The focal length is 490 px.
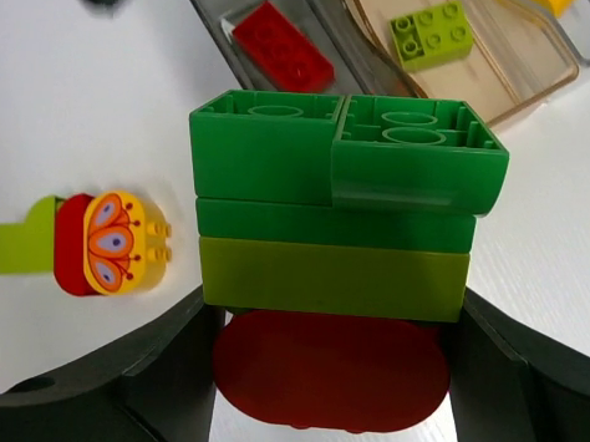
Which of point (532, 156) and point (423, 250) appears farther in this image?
point (532, 156)

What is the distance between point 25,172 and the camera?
13.90 inches

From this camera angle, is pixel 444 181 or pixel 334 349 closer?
pixel 444 181

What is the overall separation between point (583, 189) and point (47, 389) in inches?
12.47

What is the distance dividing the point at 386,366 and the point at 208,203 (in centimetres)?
5.9

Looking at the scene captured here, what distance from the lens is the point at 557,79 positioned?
26.3 cm

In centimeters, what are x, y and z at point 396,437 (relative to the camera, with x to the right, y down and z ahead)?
(6.2, 13.3, 29.5)

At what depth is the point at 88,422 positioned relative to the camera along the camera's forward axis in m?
0.068

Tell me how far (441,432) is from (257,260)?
0.235m

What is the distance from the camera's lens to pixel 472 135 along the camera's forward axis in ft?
0.339

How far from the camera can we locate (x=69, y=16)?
0.365 meters

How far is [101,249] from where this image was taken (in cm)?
30.5

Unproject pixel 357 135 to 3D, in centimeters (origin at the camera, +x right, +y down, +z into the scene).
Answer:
(1.4, -1.8, 10.4)

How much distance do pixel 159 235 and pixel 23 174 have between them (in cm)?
11.5

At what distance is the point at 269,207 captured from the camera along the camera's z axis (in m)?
0.110

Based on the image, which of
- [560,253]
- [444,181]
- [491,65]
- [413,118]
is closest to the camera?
[444,181]

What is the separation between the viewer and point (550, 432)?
0.226 ft

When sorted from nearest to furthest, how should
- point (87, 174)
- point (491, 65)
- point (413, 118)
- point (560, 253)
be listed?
point (413, 118), point (560, 253), point (491, 65), point (87, 174)

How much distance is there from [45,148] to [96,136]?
0.037 meters

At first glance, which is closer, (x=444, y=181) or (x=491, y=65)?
(x=444, y=181)

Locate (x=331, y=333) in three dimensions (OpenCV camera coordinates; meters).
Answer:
(0.009, 0.027, 0.120)

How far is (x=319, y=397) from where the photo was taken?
0.127 m

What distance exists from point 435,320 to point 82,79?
32.6 centimetres
